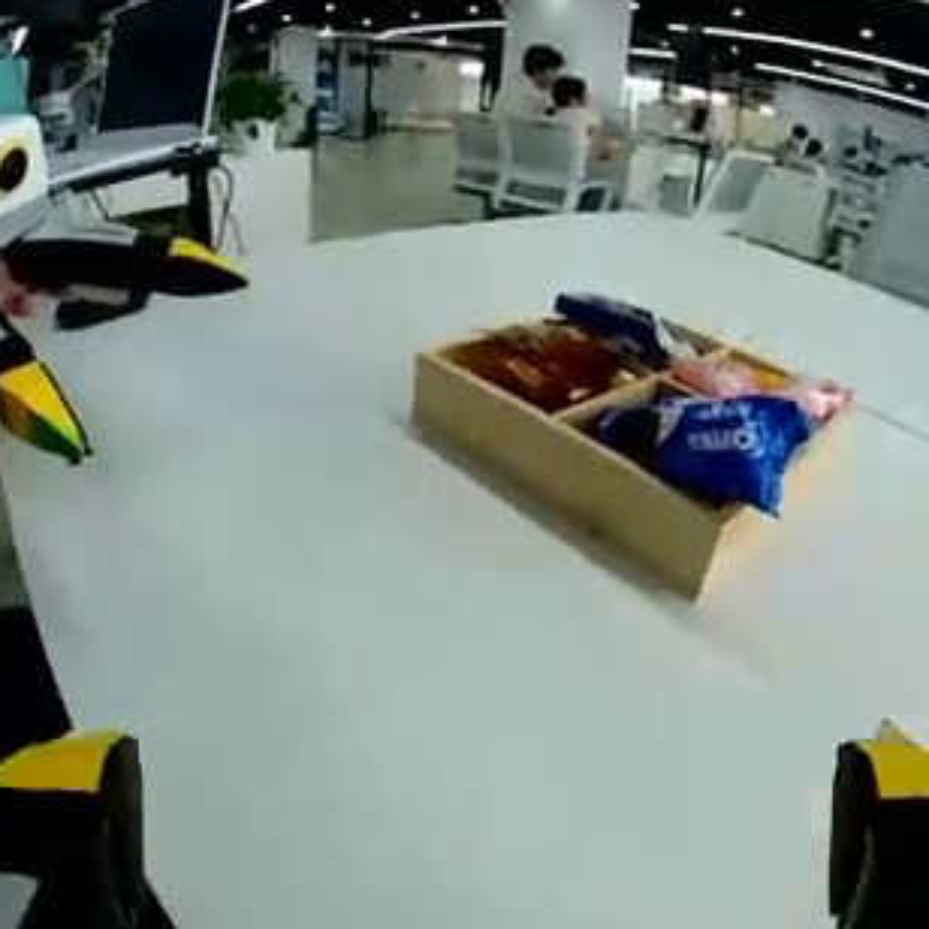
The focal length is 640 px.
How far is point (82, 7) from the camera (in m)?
1.153
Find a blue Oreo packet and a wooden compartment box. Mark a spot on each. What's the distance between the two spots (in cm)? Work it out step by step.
Blue Oreo packet: pixel (725, 450), depth ≈ 24.4 cm
Wooden compartment box: pixel (550, 456), depth ≈ 31.2 cm
Gap across the image ≈ 6.5 cm
Depth gap = 31.2 - 24.4 = 6.8 cm
Straight-line distance = √(gap across the image² + depth gap²) = √(6.5² + 6.8²) = 9.4 cm
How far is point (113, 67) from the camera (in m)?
0.746
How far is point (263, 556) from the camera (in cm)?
27.5
